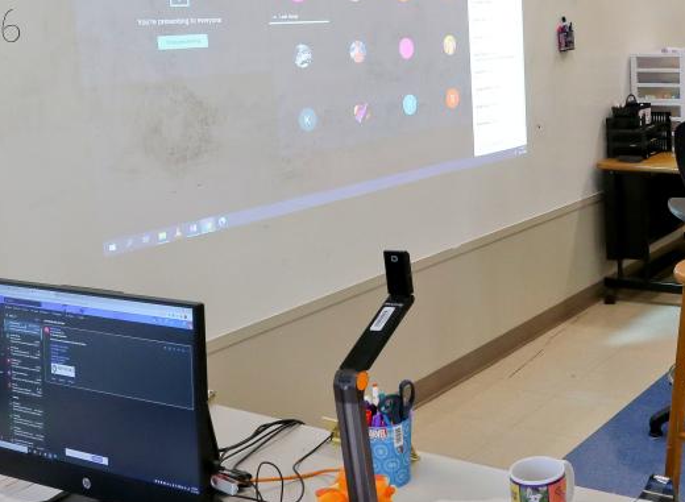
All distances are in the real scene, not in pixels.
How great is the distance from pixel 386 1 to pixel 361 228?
2.73 ft

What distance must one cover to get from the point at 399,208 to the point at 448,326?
25.2 inches

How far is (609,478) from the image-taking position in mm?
3241

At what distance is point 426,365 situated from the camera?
4.02 m

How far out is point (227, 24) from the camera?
3.01m

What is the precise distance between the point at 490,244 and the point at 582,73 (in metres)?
1.19

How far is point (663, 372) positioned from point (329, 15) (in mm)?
2095

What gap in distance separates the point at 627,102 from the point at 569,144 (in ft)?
1.85

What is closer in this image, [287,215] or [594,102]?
[287,215]

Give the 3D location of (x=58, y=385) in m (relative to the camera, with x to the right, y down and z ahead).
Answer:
(-0.47, 0.22, 1.75)

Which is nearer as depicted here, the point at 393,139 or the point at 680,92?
the point at 393,139

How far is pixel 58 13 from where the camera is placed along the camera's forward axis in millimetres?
2599

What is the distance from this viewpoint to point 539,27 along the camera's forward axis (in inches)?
177

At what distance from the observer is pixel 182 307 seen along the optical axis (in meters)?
1.54

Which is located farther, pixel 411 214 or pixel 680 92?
pixel 680 92

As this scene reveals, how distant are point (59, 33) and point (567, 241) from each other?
2.99m

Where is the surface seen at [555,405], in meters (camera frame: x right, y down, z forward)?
(0.84, 0.61, 3.92)

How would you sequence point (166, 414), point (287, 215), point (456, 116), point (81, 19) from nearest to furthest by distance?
point (166, 414) → point (81, 19) → point (287, 215) → point (456, 116)

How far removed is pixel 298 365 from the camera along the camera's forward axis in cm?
339

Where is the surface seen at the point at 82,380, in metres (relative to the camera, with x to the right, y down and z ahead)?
(-0.43, 0.21, 1.71)

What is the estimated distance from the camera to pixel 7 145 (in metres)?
2.53

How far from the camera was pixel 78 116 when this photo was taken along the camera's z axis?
8.77 feet

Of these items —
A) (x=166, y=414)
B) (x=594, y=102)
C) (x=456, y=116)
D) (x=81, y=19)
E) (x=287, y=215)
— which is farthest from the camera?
(x=594, y=102)
